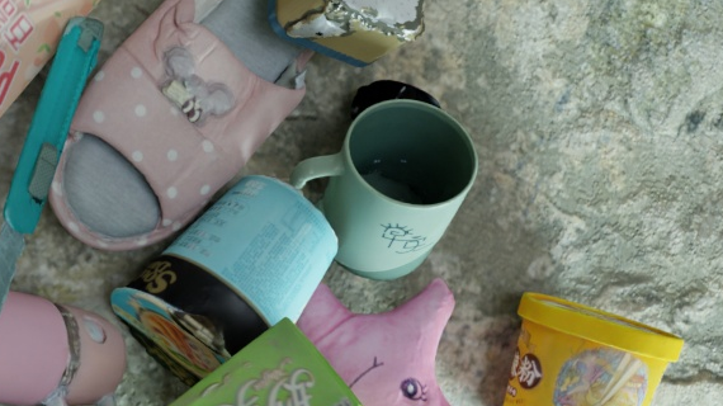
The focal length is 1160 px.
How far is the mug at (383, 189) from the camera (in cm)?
75.9
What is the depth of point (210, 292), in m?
0.676
